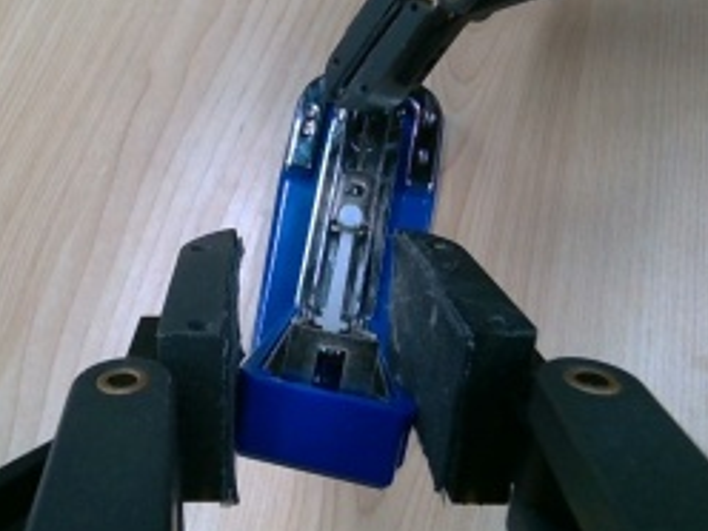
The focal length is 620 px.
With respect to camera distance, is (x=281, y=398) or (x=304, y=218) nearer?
(x=281, y=398)

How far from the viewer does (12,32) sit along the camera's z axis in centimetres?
26.2

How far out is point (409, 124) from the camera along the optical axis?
235 mm

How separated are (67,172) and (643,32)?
0.249m

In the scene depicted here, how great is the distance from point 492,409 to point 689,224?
0.203 m

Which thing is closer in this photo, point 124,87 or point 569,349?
point 569,349

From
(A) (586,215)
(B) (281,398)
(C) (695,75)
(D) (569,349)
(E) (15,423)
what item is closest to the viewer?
(B) (281,398)

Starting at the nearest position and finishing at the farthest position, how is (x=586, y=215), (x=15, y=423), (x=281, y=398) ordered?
(x=281, y=398), (x=15, y=423), (x=586, y=215)

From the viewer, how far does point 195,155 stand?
9.54 inches

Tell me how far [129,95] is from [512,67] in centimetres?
16.1

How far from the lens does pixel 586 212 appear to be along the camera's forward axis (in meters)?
0.245

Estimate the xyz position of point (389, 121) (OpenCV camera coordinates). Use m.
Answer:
(0.012, -0.052, 0.230)

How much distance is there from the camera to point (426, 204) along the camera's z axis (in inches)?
9.06

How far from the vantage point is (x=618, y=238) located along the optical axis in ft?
0.794

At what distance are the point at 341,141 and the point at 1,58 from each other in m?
0.161

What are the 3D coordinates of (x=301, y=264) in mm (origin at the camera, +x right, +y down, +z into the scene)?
(-19, 0, 218)

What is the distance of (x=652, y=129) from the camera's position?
0.264 m

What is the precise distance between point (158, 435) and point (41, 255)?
0.187m

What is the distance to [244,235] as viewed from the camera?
23.0 cm

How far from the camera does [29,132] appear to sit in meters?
0.241

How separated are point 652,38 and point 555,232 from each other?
0.107 meters

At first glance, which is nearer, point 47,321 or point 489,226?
point 47,321

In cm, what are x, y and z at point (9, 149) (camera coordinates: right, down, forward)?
(-14.1, -4.8, 23.7)
